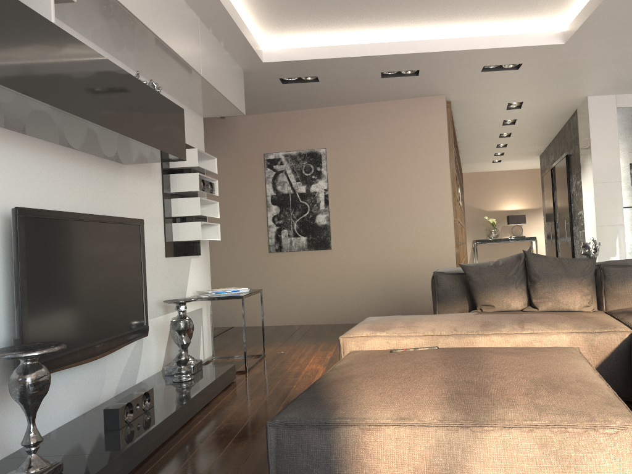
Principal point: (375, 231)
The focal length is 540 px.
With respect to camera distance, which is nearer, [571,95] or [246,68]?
[246,68]

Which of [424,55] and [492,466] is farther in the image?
[424,55]

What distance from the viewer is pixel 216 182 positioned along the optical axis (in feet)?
14.6

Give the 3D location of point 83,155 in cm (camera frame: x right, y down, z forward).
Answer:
(-155, -40, 288)

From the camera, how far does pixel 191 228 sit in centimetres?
398

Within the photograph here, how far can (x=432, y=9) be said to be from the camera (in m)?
4.23

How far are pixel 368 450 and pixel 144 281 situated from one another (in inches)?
85.3

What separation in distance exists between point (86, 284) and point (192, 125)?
89.6 inches

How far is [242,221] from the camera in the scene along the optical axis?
6.45m

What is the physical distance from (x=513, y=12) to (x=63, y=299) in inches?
149

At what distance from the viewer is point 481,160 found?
36.9ft

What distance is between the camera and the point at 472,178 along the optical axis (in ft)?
43.0

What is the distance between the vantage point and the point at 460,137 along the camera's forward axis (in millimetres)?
8607

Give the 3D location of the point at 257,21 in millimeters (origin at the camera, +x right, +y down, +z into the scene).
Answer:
(-930, -1655, 4286)

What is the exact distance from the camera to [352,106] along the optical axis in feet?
20.4

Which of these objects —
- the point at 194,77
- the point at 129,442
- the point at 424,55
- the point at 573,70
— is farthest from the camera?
the point at 573,70

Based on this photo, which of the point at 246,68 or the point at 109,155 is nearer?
the point at 109,155

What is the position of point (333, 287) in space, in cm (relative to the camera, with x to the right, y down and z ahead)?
(-48, 64, 623)

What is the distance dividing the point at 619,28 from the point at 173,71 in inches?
134

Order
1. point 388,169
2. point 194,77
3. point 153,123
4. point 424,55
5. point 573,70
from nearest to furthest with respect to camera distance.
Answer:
1. point 153,123
2. point 194,77
3. point 424,55
4. point 573,70
5. point 388,169

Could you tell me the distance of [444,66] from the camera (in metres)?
5.05

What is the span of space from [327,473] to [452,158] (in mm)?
5083

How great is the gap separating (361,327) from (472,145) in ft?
22.2
